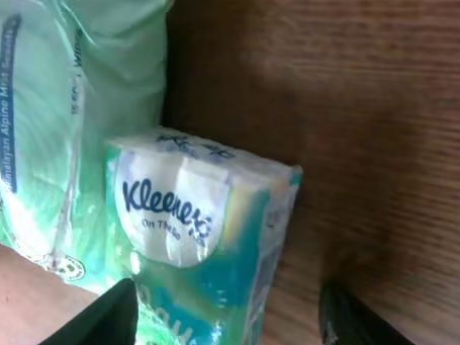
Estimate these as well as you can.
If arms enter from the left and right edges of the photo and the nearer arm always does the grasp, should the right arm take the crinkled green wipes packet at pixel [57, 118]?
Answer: no
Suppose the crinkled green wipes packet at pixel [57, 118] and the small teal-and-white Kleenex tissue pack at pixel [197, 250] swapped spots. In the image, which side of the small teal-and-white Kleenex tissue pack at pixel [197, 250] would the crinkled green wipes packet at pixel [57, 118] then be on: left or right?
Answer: right
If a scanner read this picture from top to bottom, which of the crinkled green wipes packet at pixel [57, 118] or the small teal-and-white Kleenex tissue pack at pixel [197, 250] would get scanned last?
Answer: the small teal-and-white Kleenex tissue pack
